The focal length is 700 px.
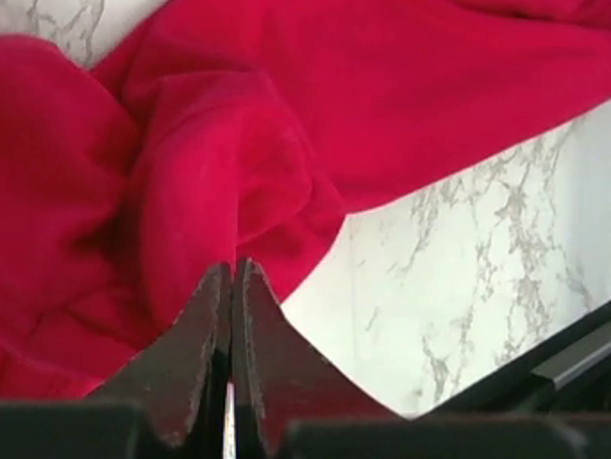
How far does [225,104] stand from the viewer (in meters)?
0.26

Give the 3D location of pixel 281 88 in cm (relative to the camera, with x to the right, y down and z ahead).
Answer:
(-1.1, -6.2, 30.6)

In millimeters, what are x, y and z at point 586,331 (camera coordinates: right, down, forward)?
(220, 79, 575)

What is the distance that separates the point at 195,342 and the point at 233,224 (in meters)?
0.17

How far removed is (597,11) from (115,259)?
1.130 feet

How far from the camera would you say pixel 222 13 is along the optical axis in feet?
0.91

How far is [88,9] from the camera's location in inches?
9.91

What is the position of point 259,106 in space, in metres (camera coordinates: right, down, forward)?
(-0.018, -0.048, 0.268)

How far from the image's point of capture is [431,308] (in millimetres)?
431

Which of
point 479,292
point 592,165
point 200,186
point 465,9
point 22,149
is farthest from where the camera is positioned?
point 592,165

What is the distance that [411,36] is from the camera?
1.140ft

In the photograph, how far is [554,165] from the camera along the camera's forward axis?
493 millimetres

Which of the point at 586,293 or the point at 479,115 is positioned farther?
the point at 586,293

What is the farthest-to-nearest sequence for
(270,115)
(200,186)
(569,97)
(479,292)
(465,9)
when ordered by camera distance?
(479,292) → (569,97) → (465,9) → (270,115) → (200,186)

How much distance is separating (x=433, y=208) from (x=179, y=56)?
198 mm

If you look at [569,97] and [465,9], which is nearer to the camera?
[465,9]

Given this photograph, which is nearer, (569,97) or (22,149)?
(22,149)

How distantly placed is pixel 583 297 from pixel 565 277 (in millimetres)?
38

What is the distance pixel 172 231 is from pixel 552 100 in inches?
10.36

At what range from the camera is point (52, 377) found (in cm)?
25.7

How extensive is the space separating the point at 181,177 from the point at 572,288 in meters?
0.39

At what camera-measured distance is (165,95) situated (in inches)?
10.18

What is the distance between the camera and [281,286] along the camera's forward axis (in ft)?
1.03
